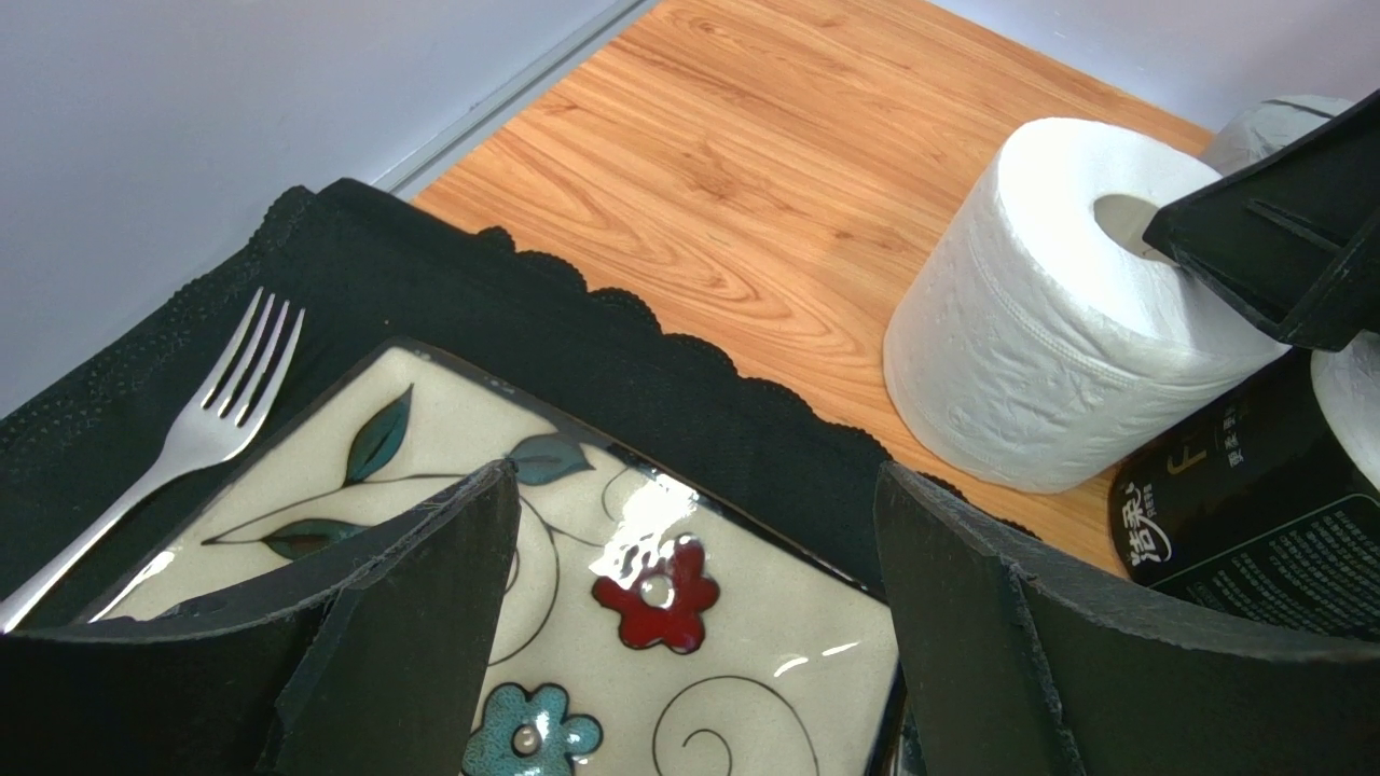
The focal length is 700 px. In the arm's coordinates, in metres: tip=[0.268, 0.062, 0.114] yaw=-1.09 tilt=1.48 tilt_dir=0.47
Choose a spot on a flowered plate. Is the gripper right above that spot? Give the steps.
Flowered plate: at (604, 675)
Going straight down, the gripper lands at: (648, 610)
Error right in the image ≈ -0.012 m
Error up in the image ≈ -0.019 m
Image right, in the arm's axes = (cos(yaw), sin(yaw)) = (cos(-1.09), sin(-1.09)) = (0.462, -0.887)
Image up, in the arm's axes = (-sin(yaw), cos(yaw)) = (0.887, 0.462)
Move = error right * image right + error up * image up = -0.012 * (0.462, -0.887) + (-0.019) * (0.887, 0.462) = (-0.022, 0.002) m
Target = tip + move = (0.268, 0.062) + (-0.022, 0.002) = (0.246, 0.064) m
Length of the move = sqrt((-0.022)^2 + 0.002^2) = 0.022 m
Lined up (within 0.02 m)? 0.022 >= 0.02, so no
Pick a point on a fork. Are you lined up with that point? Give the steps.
Fork: at (179, 454)
Going straight down, the gripper lands at: (648, 610)
Error right in the image ≈ -0.159 m
Error up in the image ≈ 0.043 m
Image right, in the arm's axes = (cos(yaw), sin(yaw)) = (cos(-1.09), sin(-1.09)) = (0.462, -0.887)
Image up, in the arm's axes = (-sin(yaw), cos(yaw)) = (0.887, 0.462)
Move = error right * image right + error up * image up = -0.159 * (0.462, -0.887) + 0.043 * (0.887, 0.462) = (-0.035, 0.161) m
Target = tip + move = (0.268, 0.062) + (-0.035, 0.161) = (0.233, 0.223) m
Length of the move = sqrt((-0.035)^2 + 0.161^2) = 0.165 m
Lined up (within 0.02 m)? 0.165 >= 0.02, so no
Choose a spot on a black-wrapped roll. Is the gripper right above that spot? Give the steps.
Black-wrapped roll: at (1247, 517)
Going straight down, the gripper lands at: (648, 610)
Error right in the image ≈ 0.192 m
Error up in the image ≈ 0.028 m
Image right, in the arm's axes = (cos(yaw), sin(yaw)) = (cos(-1.09), sin(-1.09)) = (0.462, -0.887)
Image up, in the arm's axes = (-sin(yaw), cos(yaw)) = (0.887, 0.462)
Move = error right * image right + error up * image up = 0.192 * (0.462, -0.887) + 0.028 * (0.887, 0.462) = (0.114, -0.157) m
Target = tip + move = (0.268, 0.062) + (0.114, -0.157) = (0.382, -0.095) m
Length of the move = sqrt(0.114^2 + (-0.157)^2) = 0.194 m
Lined up (within 0.02 m)? 0.194 >= 0.02, so no
